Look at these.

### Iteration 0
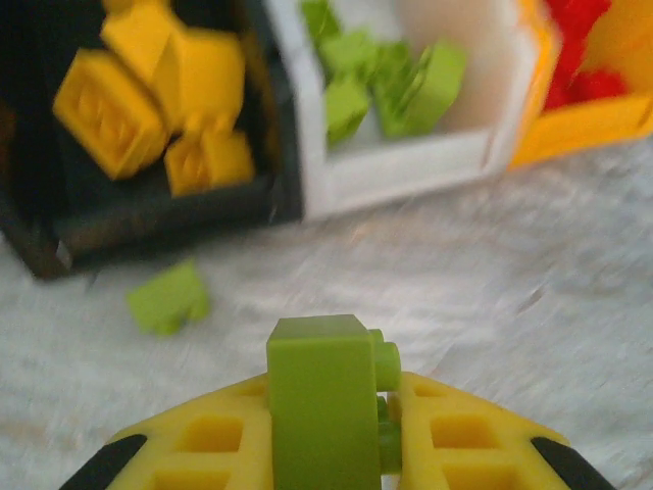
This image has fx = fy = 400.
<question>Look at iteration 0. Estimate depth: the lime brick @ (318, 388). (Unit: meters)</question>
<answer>0.065 m</answer>
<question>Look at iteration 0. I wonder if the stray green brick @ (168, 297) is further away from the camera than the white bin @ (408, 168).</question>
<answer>no</answer>

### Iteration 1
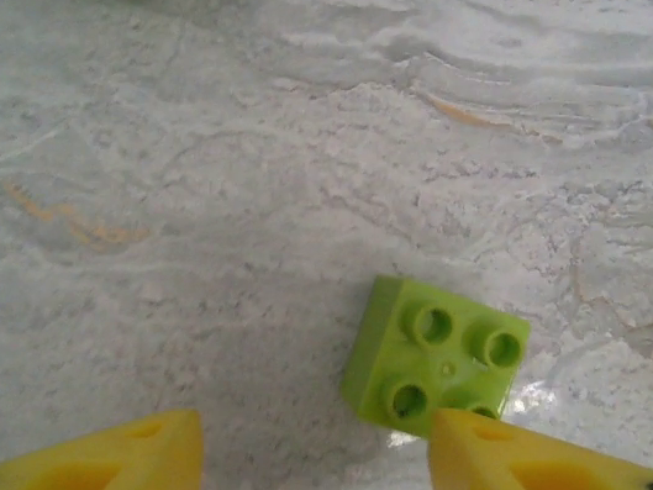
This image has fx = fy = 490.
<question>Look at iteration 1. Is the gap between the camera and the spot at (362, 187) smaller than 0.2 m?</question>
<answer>yes</answer>
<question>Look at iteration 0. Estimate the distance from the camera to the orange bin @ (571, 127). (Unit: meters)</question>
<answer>0.227 m</answer>

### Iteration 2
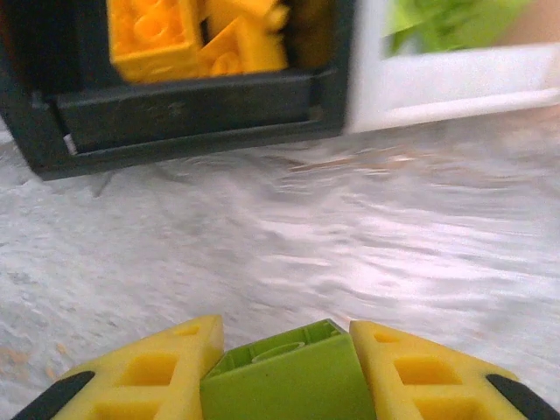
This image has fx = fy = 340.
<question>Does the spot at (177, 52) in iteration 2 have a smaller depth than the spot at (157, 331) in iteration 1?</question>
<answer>no</answer>
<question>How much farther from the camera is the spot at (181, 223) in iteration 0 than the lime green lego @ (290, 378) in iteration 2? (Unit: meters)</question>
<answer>0.109 m</answer>
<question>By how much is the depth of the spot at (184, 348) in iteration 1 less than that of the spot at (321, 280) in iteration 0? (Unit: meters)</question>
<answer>0.112 m</answer>
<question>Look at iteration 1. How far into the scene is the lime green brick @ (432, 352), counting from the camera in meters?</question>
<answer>0.103 m</answer>
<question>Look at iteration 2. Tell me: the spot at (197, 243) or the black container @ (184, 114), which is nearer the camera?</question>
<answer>the black container @ (184, 114)</answer>
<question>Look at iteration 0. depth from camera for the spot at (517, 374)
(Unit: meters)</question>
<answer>0.235 m</answer>
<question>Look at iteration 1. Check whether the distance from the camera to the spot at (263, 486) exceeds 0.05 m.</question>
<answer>yes</answer>
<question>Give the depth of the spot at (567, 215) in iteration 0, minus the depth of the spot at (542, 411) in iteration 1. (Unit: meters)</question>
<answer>0.139 m</answer>
